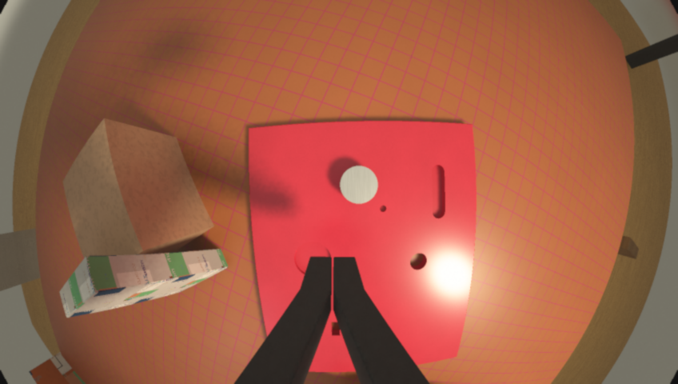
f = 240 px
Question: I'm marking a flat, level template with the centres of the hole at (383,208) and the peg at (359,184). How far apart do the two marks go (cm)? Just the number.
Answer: 2

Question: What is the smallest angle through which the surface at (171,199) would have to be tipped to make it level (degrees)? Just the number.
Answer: 90

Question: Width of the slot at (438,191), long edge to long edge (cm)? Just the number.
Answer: 1

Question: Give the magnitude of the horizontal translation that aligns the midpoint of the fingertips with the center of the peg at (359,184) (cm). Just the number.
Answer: 4

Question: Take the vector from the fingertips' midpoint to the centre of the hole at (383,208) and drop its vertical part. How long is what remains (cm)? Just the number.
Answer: 4

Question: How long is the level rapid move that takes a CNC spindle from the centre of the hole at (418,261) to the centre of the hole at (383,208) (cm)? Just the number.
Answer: 5

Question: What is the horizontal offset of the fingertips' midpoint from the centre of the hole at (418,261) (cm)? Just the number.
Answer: 6

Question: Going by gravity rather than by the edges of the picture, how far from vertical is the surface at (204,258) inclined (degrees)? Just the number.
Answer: 0

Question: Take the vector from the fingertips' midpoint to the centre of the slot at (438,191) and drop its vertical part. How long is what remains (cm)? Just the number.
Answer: 8

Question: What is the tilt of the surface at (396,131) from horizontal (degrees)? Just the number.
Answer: 0

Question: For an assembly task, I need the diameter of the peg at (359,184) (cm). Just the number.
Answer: 2

